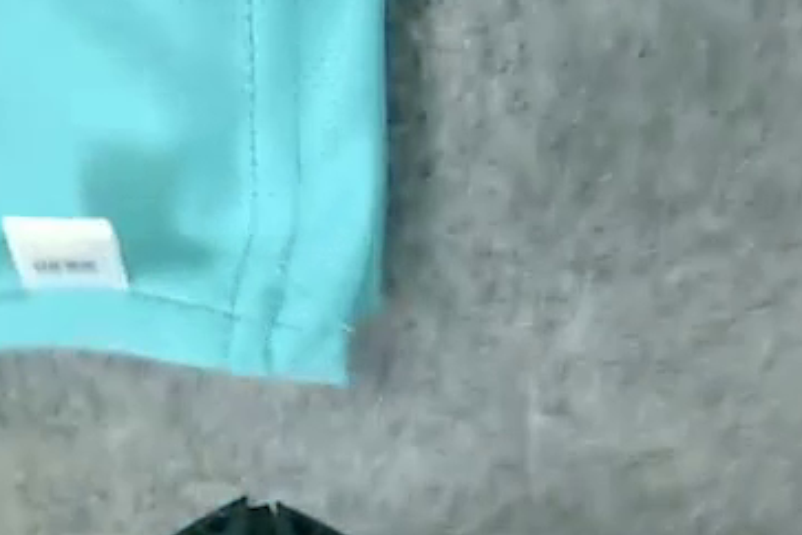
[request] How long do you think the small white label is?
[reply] Roughly 1.7 cm.
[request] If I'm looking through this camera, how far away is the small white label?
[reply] Roughly 15.3 cm.
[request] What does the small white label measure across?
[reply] Roughly 1.1 cm.
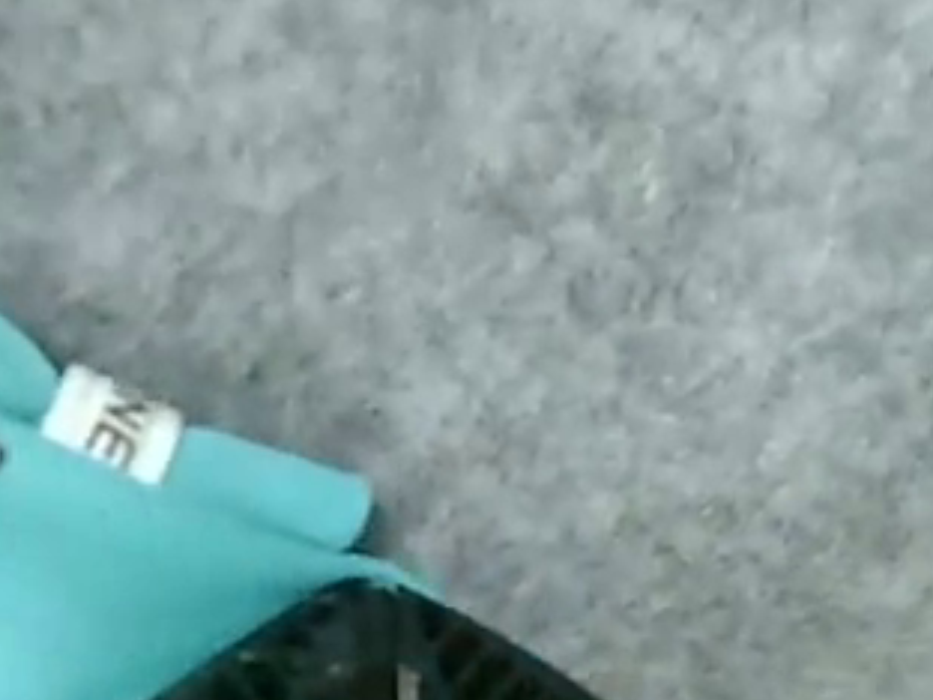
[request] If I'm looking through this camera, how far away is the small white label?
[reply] Roughly 12.1 cm.
